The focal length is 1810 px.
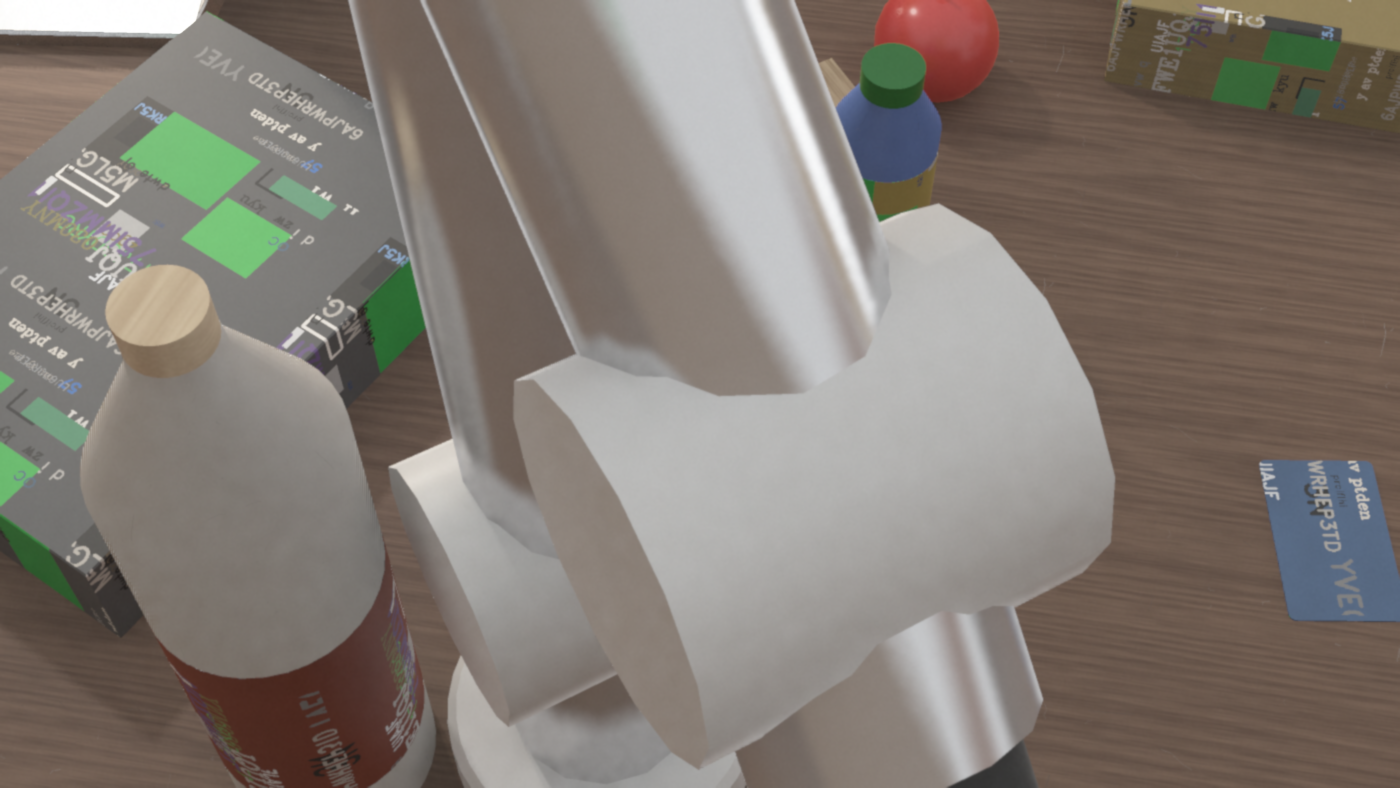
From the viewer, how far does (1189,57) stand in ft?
3.218

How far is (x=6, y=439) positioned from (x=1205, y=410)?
0.561 metres

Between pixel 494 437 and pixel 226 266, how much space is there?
0.360 metres

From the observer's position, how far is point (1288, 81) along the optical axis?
38.48 inches

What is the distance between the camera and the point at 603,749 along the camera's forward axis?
2.322 feet

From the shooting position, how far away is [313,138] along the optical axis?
90.8 centimetres

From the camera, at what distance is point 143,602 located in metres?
0.608

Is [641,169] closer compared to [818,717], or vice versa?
[641,169]

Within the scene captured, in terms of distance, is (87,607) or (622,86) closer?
(622,86)

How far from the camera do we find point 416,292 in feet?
2.904

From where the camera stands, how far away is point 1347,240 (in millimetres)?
945

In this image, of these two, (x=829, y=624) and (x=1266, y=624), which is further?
(x=1266, y=624)

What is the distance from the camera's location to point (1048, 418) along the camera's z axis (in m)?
0.400

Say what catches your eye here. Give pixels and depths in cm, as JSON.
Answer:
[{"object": "bottle", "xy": [254, 546], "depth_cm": 56.8}, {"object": "box", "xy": [211, 202], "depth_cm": 88.4}]

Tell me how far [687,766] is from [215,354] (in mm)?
295

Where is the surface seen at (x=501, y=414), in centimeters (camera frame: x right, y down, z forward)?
(-5.9, 0.6, 53.5)

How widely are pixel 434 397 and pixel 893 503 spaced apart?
527 mm

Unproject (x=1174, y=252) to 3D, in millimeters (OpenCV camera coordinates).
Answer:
(247, -74, 940)
